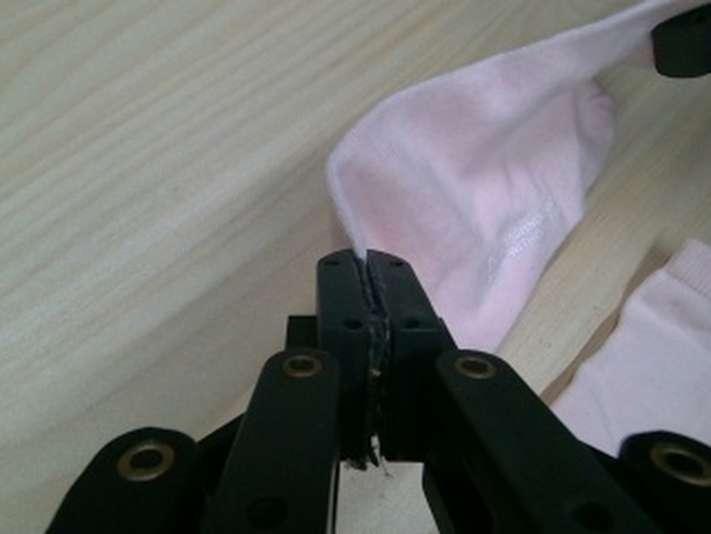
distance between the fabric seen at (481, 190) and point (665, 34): 75 millimeters
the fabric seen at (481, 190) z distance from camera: 163 millimeters
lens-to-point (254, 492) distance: 50 millimeters
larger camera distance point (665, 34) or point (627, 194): Point (627, 194)
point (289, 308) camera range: 154 millimeters
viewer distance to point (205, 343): 143 millimeters
